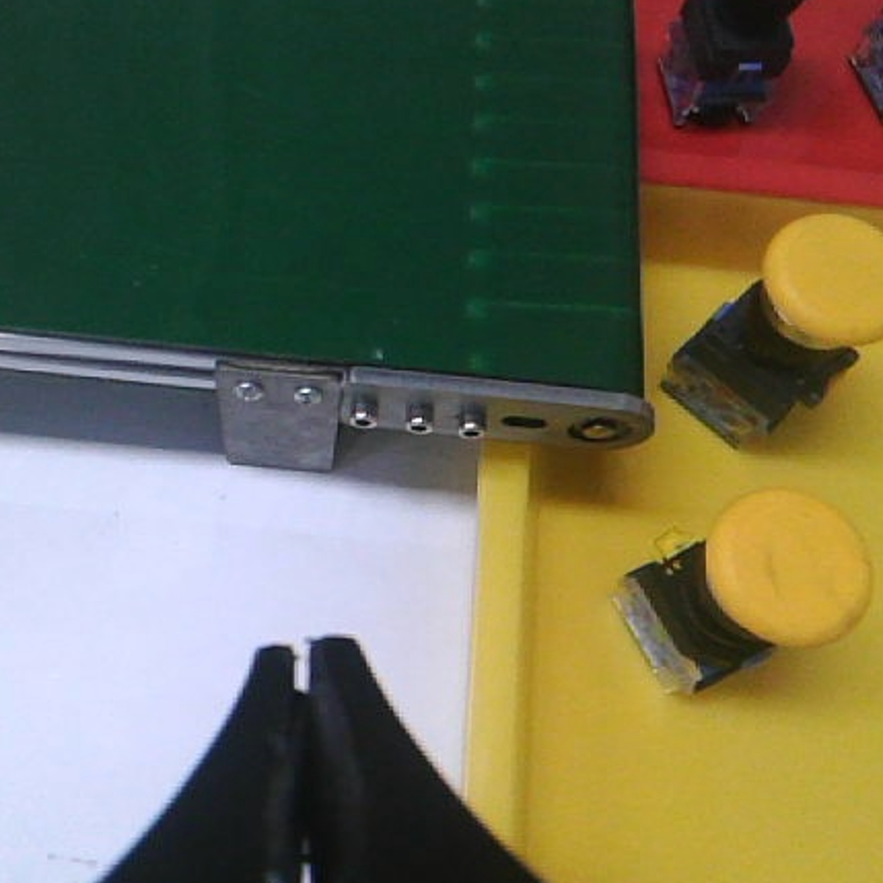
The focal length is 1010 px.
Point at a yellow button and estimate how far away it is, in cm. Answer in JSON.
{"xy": [789, 571], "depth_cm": 23.6}
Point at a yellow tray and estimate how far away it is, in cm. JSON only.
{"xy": [774, 818], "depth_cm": 28.7}
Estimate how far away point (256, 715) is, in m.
0.094
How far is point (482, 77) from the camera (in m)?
0.293
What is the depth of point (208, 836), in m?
0.075
